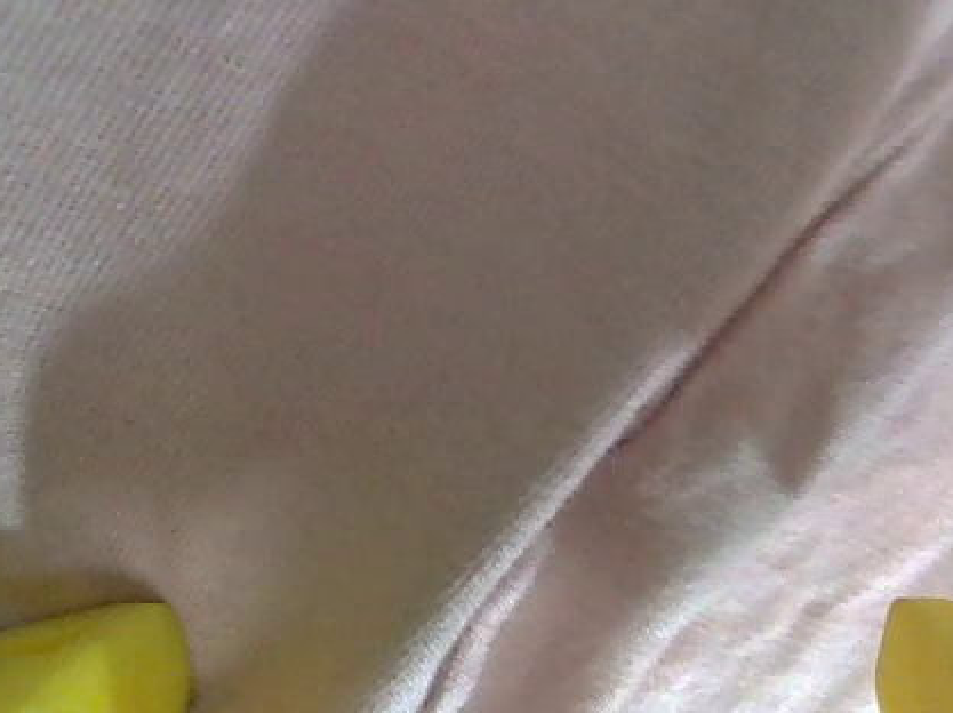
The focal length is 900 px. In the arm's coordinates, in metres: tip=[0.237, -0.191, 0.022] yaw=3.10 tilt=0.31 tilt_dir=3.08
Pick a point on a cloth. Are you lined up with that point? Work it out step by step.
Cloth: pixel (529, 241)
Going straight down, the gripper lands at: (502, 597)
Offset right in the picture: about 0.004 m
Offset up in the picture: about 0.041 m
Picture right, in the arm's axes = (cos(yaw), sin(yaw)) = (cos(3.10), sin(3.10)) = (-0.999, 0.042)
Picture up, in the arm's axes = (-sin(yaw), cos(yaw)) = (-0.042, -0.999)
Move = offset right * picture right + offset up * picture up = 0.004 * (-0.999, 0.042) + 0.041 * (-0.042, -0.999) = (-0.006, -0.041) m
Goal = tip + move = (0.237, -0.191) + (-0.006, -0.041) = (0.231, -0.232) m
Length of the move = sqrt((-0.006)^2 + (-0.041)^2) = 0.041 m
Lined up (within 0.02 m)? 0.041 >= 0.02, so no
